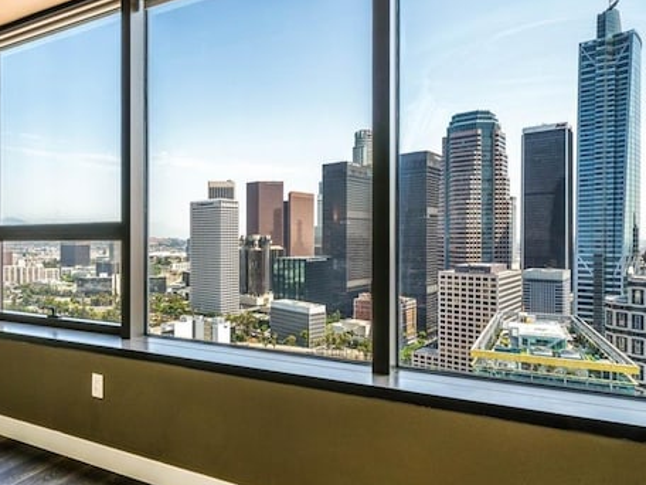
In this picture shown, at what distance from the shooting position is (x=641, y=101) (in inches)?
64.4

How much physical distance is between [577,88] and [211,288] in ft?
5.49

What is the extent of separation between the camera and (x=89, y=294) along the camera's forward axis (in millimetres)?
2618

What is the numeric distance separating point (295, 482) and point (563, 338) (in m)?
1.08

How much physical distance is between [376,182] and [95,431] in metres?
1.79

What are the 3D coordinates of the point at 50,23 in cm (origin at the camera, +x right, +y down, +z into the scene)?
(-156, -126, 263)

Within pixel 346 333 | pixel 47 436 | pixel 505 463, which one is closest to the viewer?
pixel 505 463

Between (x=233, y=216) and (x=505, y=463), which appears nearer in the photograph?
(x=505, y=463)

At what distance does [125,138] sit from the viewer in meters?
2.41

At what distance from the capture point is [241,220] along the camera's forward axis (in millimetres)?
2269

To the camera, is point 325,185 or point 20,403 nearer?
point 325,185

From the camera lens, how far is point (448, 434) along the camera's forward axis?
1.64 meters

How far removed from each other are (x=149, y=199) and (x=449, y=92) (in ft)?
5.07

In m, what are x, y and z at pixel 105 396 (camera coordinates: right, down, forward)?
(-1.05, 0.74, 2.27)

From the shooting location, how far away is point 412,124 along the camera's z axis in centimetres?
192

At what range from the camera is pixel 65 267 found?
2.70 m

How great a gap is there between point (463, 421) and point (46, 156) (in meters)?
2.64

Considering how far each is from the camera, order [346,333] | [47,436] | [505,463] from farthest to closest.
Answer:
[47,436]
[346,333]
[505,463]

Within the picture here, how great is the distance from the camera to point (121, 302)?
2462mm

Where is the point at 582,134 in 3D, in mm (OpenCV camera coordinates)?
(841, -356, 1689)

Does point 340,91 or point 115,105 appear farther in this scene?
point 115,105

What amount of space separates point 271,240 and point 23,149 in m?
1.86

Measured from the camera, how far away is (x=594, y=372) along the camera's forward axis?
1.70 m
